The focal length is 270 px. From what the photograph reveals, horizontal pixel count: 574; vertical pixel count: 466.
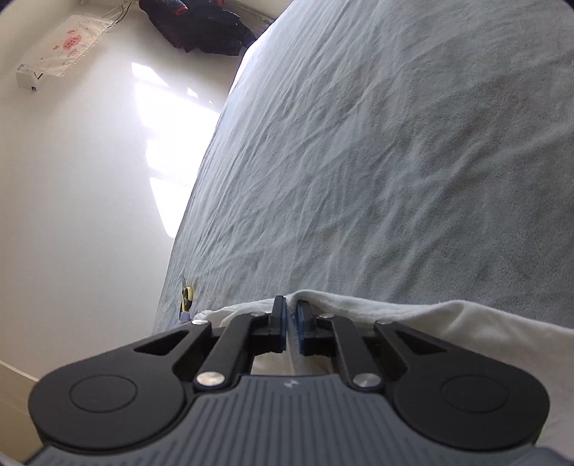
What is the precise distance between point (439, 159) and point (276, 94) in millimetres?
432

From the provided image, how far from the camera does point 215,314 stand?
0.979 ft

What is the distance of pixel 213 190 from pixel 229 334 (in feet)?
2.240

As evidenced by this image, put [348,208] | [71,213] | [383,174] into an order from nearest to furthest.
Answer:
1. [383,174]
2. [348,208]
3. [71,213]

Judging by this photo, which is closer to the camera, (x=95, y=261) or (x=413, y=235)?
(x=413, y=235)

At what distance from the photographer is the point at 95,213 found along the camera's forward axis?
1350 mm

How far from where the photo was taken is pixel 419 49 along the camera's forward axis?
15.8 cm

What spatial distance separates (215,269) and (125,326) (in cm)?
132.4

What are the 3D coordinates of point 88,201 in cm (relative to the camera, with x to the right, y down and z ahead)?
(-126.9, -23.0, 133.2)

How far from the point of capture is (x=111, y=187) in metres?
1.432

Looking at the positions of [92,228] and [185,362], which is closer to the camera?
[185,362]

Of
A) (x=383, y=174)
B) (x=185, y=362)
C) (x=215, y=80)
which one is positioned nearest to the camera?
(x=185, y=362)

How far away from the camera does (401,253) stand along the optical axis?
0.455ft

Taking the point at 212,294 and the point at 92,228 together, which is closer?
the point at 212,294

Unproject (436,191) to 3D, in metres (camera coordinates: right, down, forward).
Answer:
(0.079, -0.025, 0.127)

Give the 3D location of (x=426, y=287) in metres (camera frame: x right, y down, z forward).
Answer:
(0.067, 0.024, 0.118)

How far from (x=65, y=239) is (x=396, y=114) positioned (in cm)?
178.3

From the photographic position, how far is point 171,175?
1.678m

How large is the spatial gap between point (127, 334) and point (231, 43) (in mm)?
2318

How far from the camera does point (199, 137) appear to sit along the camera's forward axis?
184.4 cm

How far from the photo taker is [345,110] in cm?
23.5

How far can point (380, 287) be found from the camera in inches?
5.63

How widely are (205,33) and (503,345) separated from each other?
252.0 cm
